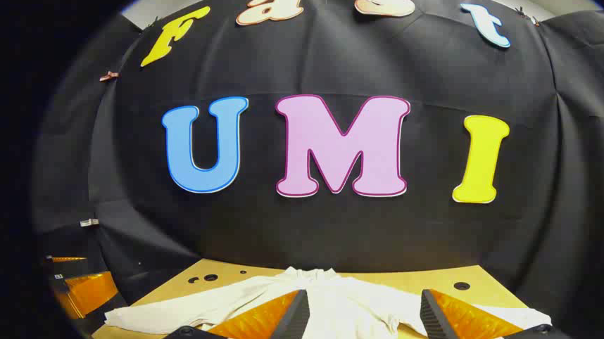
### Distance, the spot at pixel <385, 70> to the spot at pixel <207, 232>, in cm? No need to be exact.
Estimated: 81 cm.

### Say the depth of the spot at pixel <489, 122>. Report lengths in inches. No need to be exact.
That's 19 in.

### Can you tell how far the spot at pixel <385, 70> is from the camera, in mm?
Roughly 553 mm from the viewpoint.

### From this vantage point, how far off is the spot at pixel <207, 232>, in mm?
733 mm.

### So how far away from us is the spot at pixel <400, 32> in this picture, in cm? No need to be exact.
Roughly 53 cm from the viewpoint.

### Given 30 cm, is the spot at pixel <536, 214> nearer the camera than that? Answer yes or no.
no

